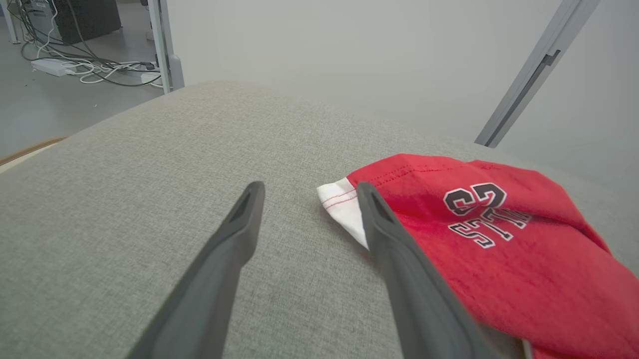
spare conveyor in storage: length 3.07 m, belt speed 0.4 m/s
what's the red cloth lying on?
the grey fabric-like surface
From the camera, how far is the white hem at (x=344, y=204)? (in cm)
18.4 cm
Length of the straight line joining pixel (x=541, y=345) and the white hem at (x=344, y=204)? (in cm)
13.3 cm
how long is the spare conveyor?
3.07 m
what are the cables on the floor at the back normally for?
They carry power or data between devices.
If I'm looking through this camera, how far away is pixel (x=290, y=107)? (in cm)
36.3 cm
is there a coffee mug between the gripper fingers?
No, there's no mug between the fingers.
